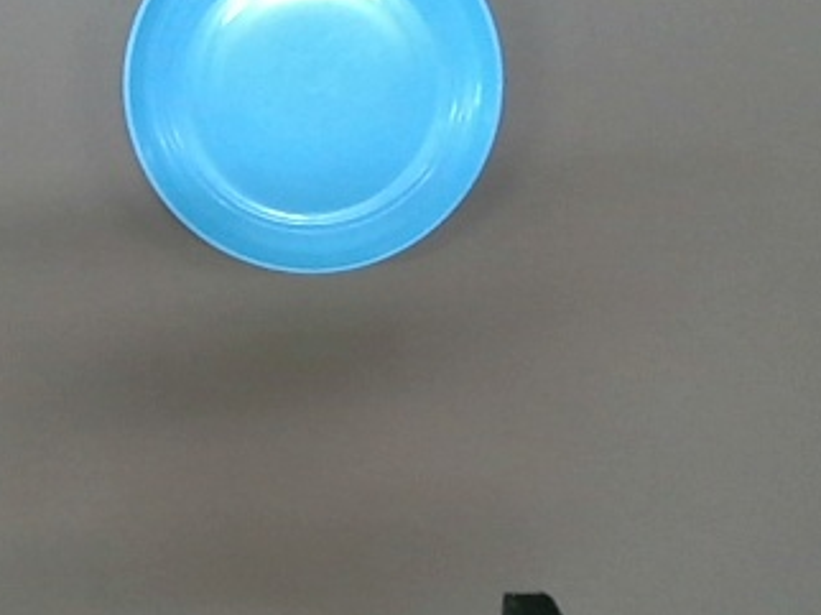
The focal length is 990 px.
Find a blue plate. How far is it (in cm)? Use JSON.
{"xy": [314, 44], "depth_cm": 52.8}
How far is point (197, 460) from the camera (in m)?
0.592
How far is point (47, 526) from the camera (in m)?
0.600
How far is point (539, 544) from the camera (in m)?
0.609
